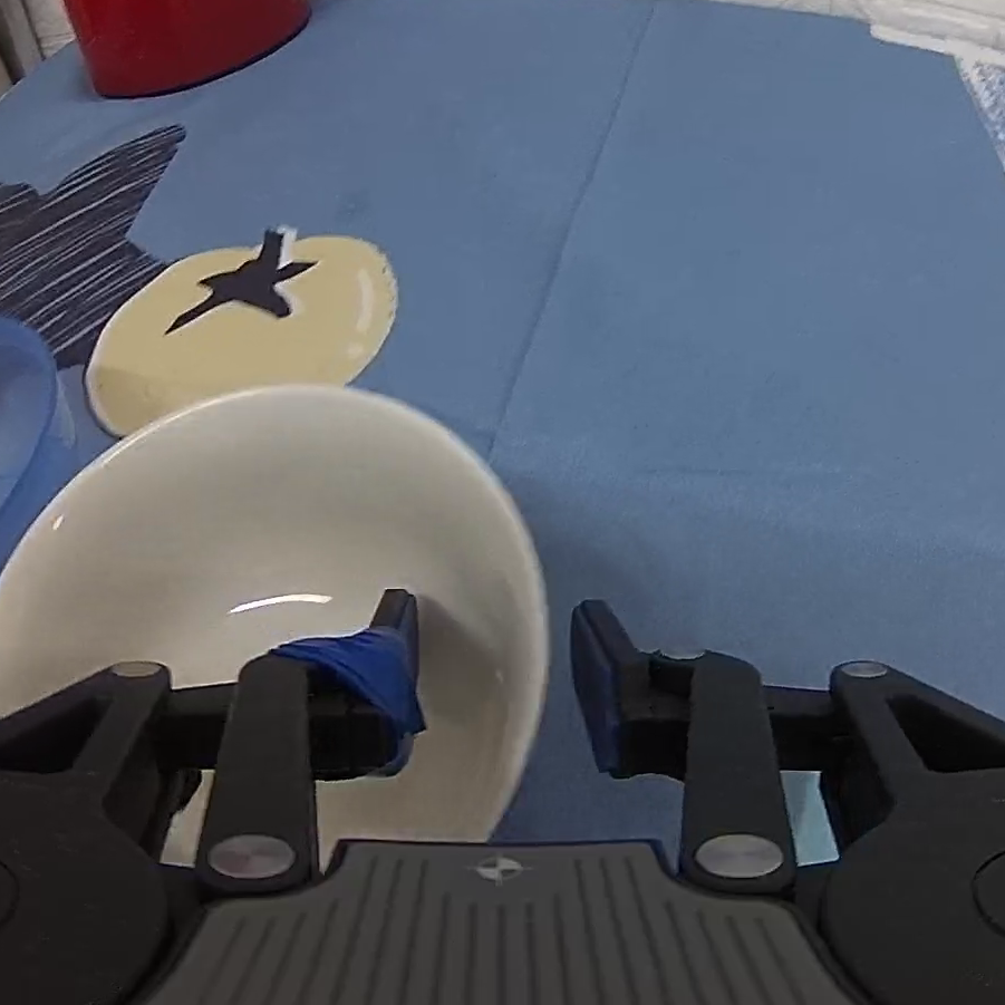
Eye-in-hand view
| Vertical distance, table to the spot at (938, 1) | 16 millimeters |
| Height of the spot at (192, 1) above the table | 42 millimeters |
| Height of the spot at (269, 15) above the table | 18 millimeters |
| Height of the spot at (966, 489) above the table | 0 millimeters |
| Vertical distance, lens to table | 171 millimeters |
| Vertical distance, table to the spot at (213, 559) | 38 millimeters |
